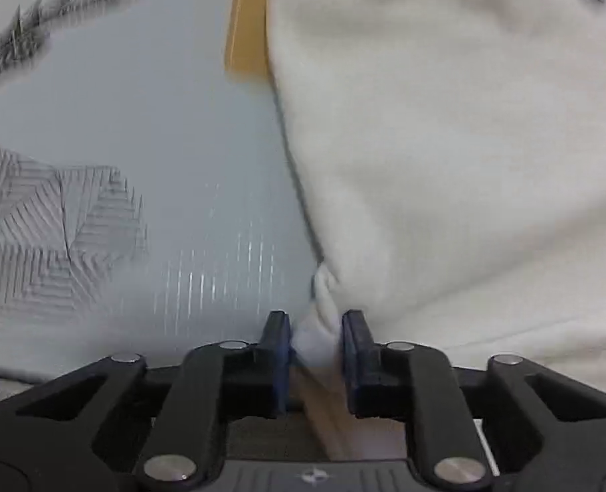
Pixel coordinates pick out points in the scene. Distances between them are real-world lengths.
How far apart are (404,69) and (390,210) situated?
6.7 cm

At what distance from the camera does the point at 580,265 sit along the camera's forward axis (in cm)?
17.5

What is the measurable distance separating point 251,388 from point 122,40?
0.171 meters

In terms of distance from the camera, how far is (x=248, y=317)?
0.172 metres

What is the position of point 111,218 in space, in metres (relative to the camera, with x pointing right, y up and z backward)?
(-0.073, 0.010, -0.176)

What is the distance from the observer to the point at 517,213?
0.579 feet

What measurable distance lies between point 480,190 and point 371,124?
51mm

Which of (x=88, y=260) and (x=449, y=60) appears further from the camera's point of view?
(x=449, y=60)

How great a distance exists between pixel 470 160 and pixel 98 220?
0.145m

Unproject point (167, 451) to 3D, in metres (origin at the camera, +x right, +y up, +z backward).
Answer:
(-0.020, -0.030, -0.066)

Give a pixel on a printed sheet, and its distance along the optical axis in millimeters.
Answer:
(172, 134), 188 millimeters

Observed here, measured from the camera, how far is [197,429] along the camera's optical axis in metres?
0.072

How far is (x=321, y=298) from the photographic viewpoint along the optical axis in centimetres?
16.7

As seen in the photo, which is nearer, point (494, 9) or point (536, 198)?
point (536, 198)

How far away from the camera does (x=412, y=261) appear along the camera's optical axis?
17.1 centimetres

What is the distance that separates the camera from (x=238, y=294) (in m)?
0.174

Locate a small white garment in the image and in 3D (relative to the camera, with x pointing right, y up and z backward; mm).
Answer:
(530, 161), at (94, 34, -185)

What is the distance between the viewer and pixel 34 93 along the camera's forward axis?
0.609 ft

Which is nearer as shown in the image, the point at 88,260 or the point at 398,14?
the point at 88,260
